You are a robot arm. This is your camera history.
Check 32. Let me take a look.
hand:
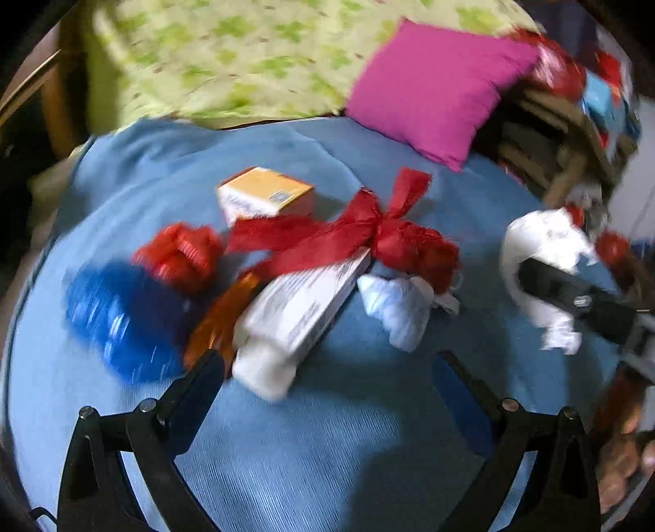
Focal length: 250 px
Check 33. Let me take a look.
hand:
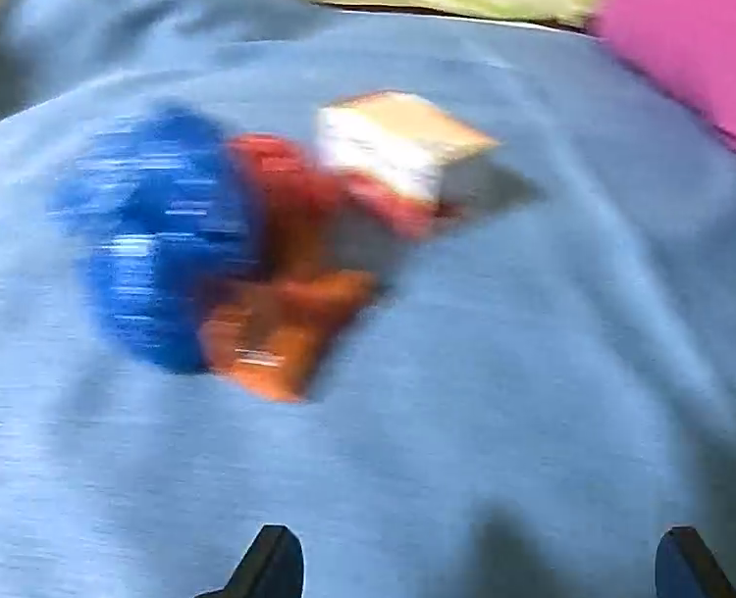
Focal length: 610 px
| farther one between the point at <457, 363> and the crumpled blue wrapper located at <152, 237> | the point at <457, 363> |
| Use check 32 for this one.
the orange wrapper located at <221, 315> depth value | 14 cm |
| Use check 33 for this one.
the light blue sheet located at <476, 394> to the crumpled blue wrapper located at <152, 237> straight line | 14 cm |
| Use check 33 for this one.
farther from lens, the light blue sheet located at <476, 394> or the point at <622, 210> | the point at <622, 210> |
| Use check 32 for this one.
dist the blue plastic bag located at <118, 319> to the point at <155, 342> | 2 cm |
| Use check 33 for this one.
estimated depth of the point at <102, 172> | 21 cm |
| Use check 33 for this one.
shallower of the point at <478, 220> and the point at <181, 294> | the point at <181, 294> |
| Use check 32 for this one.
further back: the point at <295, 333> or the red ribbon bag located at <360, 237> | the red ribbon bag located at <360, 237> |
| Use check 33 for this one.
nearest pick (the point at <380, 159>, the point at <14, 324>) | the point at <14, 324> |
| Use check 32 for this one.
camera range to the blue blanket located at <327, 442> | 12 cm |
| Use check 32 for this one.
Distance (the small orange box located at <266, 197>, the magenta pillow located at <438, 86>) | 41 cm |
